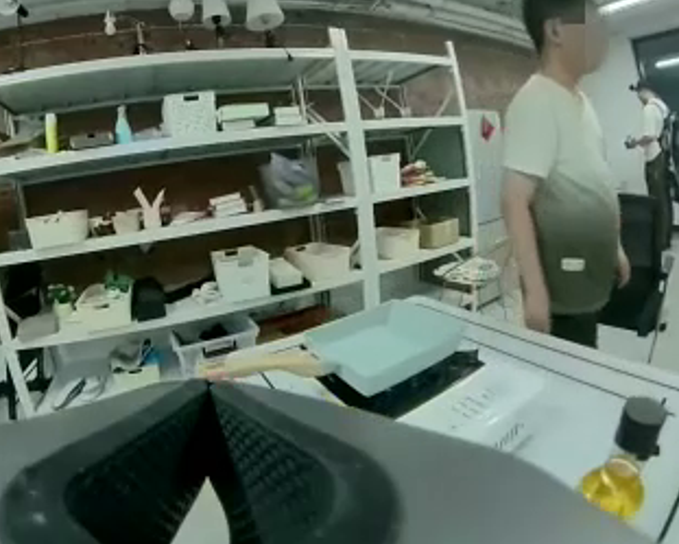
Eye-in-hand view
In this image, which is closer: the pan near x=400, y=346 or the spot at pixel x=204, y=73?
The pan near x=400, y=346

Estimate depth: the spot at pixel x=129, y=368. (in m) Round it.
1.4 m

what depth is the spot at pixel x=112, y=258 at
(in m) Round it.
1.8 m

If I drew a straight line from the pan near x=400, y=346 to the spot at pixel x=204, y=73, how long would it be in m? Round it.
1.7 m

